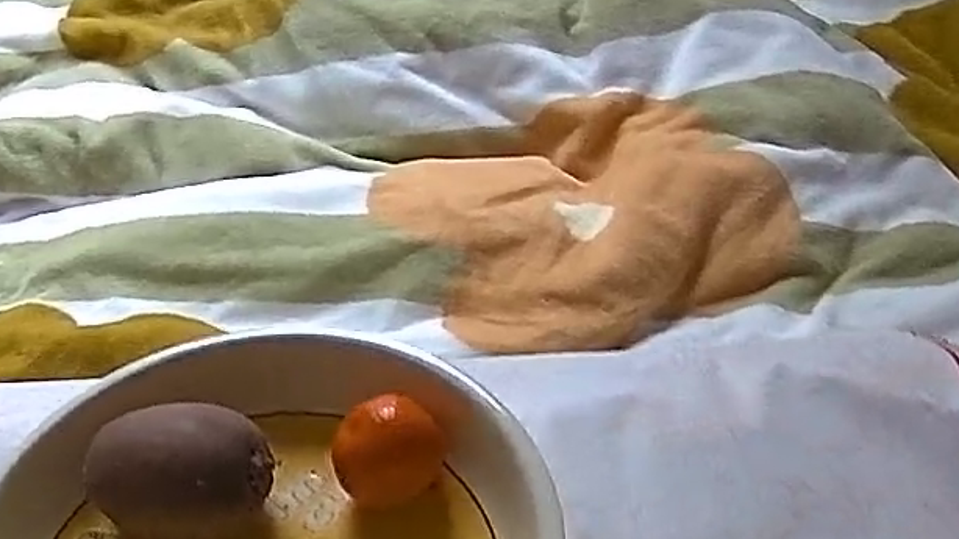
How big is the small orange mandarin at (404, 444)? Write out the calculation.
Actual size ≈ 3.9 cm
Edge pixels: (336, 473), (447, 427)
Size in the image = √((447 − 336)² + (473 − 427)²) = 120 px
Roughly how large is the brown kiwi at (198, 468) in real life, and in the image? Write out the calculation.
Actual size ≈ 6.6 cm
Edge pixels: (83, 468), (275, 468)
Size in the image = 275 − 83 = 192 px
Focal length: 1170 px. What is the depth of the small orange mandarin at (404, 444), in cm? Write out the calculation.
Depth = focal length × actual size ÷ size in the image = 1170 × 3.9 ÷ 120 = 38.0 cm
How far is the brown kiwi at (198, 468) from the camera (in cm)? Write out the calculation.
Depth = focal length × actual size ÷ size in the image = 1170 × 6.6 ÷ 192 = 40.2 cm
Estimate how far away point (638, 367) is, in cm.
42.8
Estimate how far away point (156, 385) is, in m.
0.420
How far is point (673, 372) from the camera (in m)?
0.423
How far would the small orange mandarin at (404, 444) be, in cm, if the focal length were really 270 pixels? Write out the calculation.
Depth = focal length × actual size ÷ size in the image = 270 × 3.9 ÷ 120 = 8.8 cm
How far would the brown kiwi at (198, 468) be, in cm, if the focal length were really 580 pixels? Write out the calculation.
Depth = focal length × actual size ÷ size in the image = 580 × 6.6 ÷ 192 = 19.9 cm
